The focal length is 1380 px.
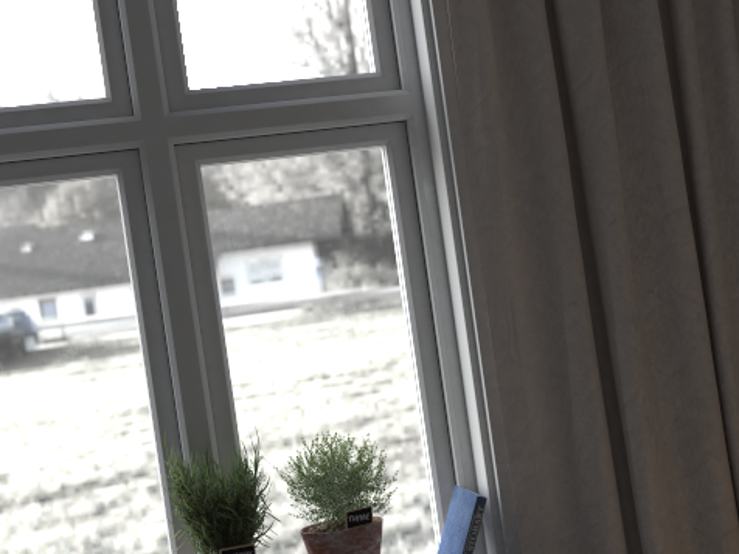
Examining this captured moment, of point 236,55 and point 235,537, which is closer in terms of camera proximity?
point 235,537

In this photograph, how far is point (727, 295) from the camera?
8.57 feet

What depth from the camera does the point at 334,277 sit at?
2.68m

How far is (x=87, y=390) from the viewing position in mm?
2556

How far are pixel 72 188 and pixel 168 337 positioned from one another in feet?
1.08

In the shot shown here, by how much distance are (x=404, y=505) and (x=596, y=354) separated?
18.9 inches

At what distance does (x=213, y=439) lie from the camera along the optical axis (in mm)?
2558

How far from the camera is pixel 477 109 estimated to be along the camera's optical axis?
2529 mm

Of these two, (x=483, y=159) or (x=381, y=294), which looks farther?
(x=381, y=294)

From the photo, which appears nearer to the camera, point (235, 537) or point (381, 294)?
point (235, 537)

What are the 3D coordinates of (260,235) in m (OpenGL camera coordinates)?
(-0.21, 0.08, -2.65)

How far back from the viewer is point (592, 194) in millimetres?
2537

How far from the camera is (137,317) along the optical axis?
2.57 m

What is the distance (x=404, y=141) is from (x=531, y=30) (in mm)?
339

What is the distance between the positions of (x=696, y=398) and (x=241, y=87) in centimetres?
104

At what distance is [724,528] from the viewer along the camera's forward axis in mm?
2547

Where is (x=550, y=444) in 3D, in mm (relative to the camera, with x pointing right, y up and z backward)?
(336, -312, -2543)

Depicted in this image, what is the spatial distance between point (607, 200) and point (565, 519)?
59 cm

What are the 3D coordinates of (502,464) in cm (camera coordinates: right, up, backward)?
(25, -36, -259)

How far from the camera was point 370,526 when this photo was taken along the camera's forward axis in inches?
97.6

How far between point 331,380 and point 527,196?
52 centimetres
